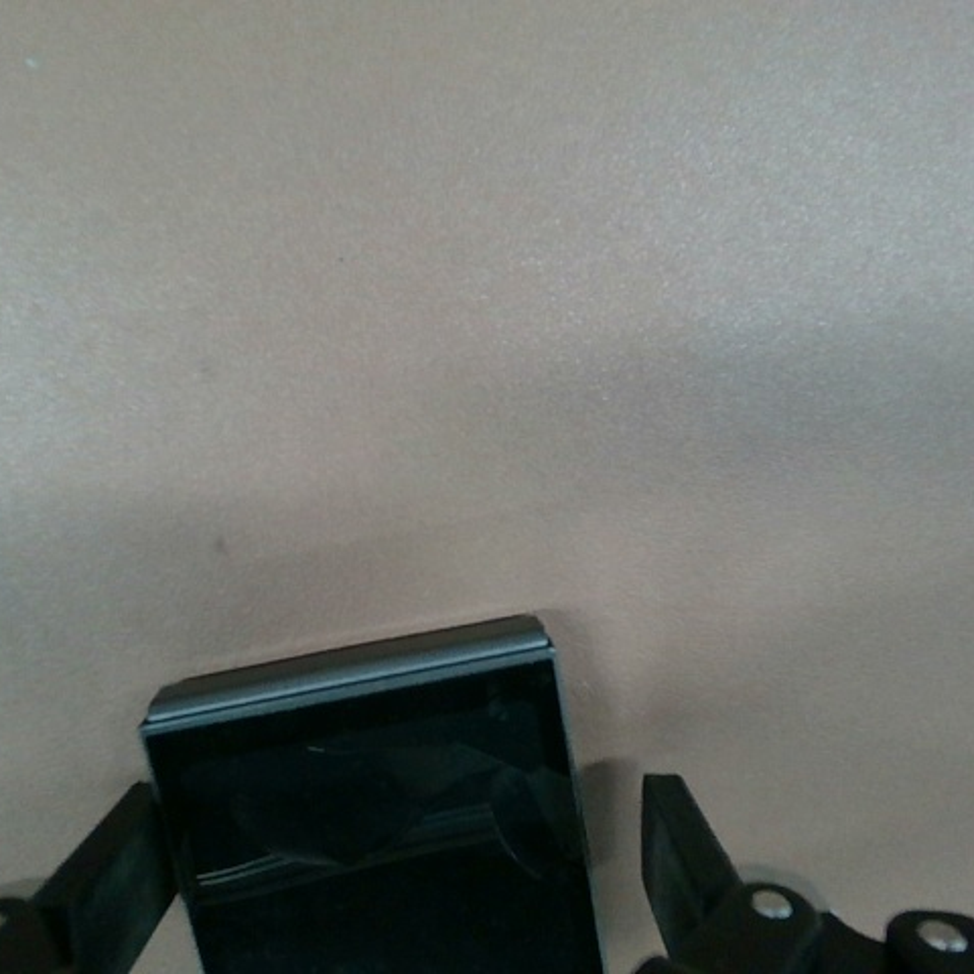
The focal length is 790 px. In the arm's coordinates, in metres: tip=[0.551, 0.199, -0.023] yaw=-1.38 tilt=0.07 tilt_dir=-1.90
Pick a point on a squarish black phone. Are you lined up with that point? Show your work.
Squarish black phone: pixel (376, 812)
Spot straight below the gripper: (413, 793)
Offset right in the picture ≈ -0.006 m
Offset up in the picture ≈ 0.010 m, after correcting for the viewing angle (in raw pixels, the point is below the landing spot)
Picture right, in the arm's axes = (cos(yaw), sin(yaw)) = (cos(-1.38), sin(-1.38)) = (0.190, -0.982)
Picture up, in the arm's axes = (-sin(yaw), cos(yaw)) = (0.982, 0.190)
Move = offset right × picture right + offset up × picture up = -0.006 × (0.190, -0.982) + 0.010 × (0.982, 0.190) = (0.009, 0.008) m
Goal = tip + move = (0.551, 0.199) + (0.009, 0.008) = (0.560, 0.207) m
Distance to move = √(0.009² + 0.008²) = 0.012 m
Lined up (within 0.02 m)? 0.012 < 0.02, so yes
